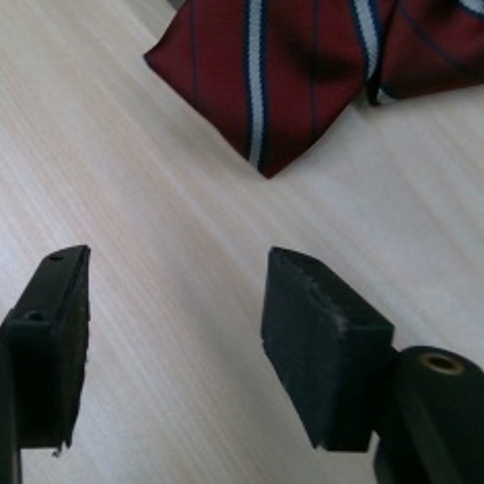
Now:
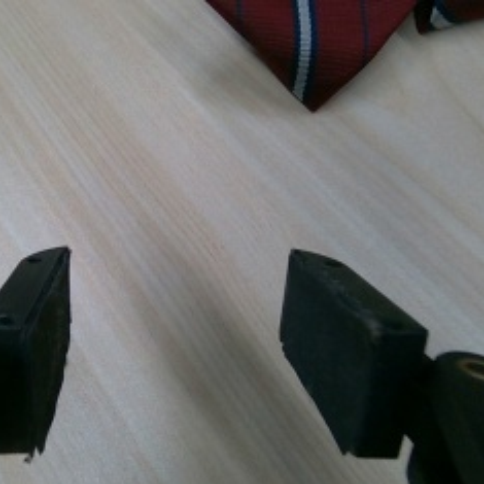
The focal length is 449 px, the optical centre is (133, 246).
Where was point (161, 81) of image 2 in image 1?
[130, 142]
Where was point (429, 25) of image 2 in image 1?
[376, 102]
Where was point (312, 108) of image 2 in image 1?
[267, 175]
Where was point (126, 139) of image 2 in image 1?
[97, 197]
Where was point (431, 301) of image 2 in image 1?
hidden
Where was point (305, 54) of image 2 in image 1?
[258, 133]
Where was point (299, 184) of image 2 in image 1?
[253, 248]
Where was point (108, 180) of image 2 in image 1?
[79, 237]
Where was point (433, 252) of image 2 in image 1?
hidden
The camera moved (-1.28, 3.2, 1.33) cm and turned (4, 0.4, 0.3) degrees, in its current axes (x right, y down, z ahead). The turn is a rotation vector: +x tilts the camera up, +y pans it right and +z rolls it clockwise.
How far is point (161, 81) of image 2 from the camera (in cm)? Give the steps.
Match in image 1: (130, 142)
Lens distortion: small
Corrected for the turn = (130, 142) rotated by (-4, -0.4, -0.3) degrees = (126, 175)
Disparity in y = 175 − 81 = 94 px
Pixels from centre = 175 − 246 = -71 px
Depth = (focal length × move down − pixels from centre × move ahead) ÷ disparity = (449 × 3.2 − (-71) × 1.33) ÷ 94 = (1436.8 − (-94.43)) ÷ 94 = 1531.23 ÷ 94 = 16.3 cm
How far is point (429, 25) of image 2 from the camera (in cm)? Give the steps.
Match in image 1: (376, 102)
Lens distortion: small
Corrected for the turn = (376, 102) rotated by (-4, -0.4, -0.3) degrees = (367, 135)
Disparity in y = 135 − 25 = 110 px
Pixels from centre = 135 − 246 = -111 px
Depth = (focal length × move down − pixels from centre × move ahead) ÷ disparity = (449 × 3.2 − (-111) × 1.33) ÷ 110 = (1436.8 − (-147.63)) ÷ 110 = 1584.43 ÷ 110 = 14.4 cm
